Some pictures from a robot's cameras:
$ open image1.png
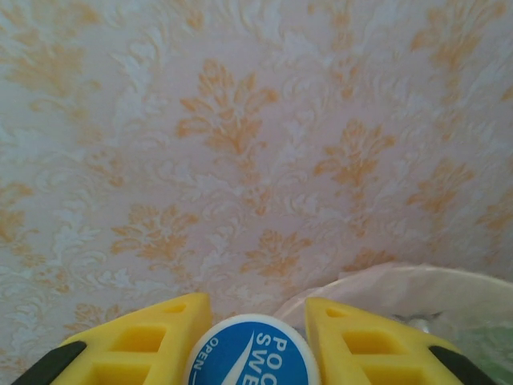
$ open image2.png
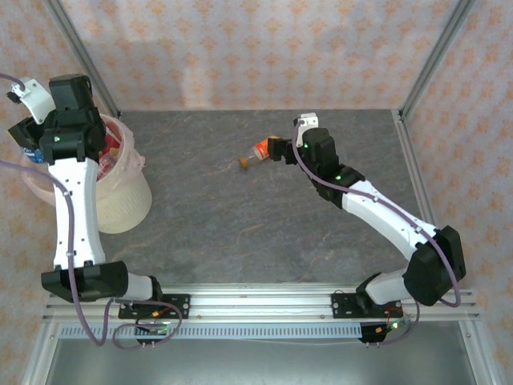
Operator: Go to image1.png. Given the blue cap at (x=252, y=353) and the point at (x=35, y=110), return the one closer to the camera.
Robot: The blue cap at (x=252, y=353)
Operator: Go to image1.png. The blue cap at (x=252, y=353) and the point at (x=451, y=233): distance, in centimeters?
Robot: 28.9 centimetres
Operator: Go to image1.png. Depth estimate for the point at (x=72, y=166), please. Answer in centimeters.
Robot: 16.6 centimetres
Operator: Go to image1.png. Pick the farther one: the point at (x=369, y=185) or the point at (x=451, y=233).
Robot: The point at (x=451, y=233)
